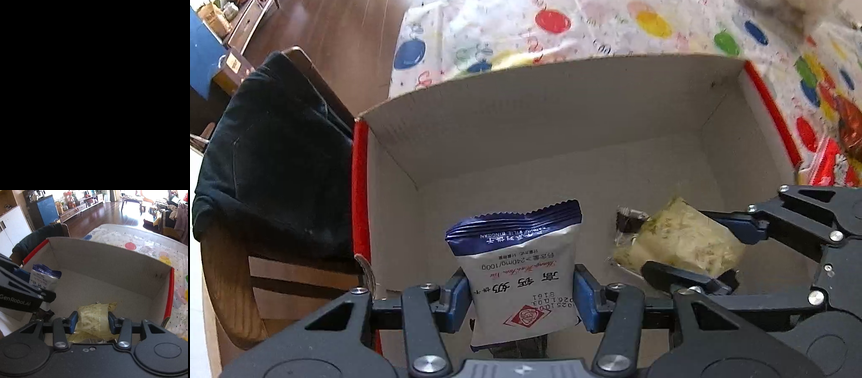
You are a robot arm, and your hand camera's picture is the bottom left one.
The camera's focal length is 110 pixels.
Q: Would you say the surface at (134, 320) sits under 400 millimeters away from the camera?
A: Yes.
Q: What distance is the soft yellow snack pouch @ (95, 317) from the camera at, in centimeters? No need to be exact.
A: 12 centimeters.
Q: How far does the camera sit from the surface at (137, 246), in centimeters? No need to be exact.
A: 34 centimeters.
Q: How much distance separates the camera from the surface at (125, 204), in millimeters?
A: 2716 millimeters.
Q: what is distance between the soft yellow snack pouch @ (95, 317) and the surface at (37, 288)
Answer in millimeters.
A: 76 millimeters.
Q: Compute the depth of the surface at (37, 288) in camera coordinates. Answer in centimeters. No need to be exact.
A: 11 centimeters.
